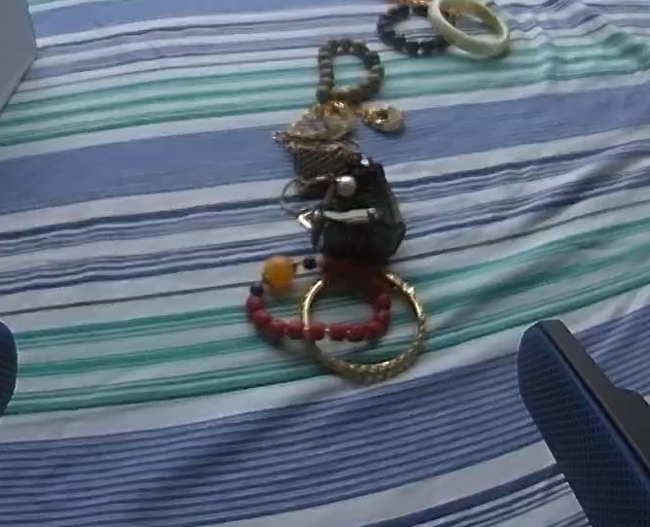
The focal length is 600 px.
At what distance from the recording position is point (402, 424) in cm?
28.6

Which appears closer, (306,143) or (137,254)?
(137,254)

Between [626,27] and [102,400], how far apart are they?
0.58 meters

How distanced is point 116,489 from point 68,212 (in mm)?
175

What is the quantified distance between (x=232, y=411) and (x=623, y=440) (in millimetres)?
223

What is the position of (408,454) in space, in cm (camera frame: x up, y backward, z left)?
(-9.2, -27.7, -4.1)

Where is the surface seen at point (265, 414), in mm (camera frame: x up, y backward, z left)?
(-73, -283, 27)

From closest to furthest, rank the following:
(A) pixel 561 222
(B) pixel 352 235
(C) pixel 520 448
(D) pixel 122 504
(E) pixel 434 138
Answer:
(D) pixel 122 504, (C) pixel 520 448, (B) pixel 352 235, (A) pixel 561 222, (E) pixel 434 138

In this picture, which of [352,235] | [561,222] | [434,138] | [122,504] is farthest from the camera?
[434,138]

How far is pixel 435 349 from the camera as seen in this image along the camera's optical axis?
0.31 metres

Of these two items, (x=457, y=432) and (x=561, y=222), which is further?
(x=561, y=222)

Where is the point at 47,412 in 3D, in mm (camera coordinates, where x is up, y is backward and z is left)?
(-78, -268, 133)

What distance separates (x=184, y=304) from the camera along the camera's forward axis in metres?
0.31

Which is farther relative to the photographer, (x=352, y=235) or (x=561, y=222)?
(x=561, y=222)

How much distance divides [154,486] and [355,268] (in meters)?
0.15

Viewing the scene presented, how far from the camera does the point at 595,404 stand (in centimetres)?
9.0

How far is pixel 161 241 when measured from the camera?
0.34 m

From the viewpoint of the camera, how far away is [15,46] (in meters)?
0.39

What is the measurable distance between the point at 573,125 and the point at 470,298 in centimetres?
19.4

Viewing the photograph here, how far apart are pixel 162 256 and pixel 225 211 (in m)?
0.05

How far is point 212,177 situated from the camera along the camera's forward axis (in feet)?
1.22

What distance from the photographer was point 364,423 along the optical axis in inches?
11.21

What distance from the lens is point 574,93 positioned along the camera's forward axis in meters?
0.46
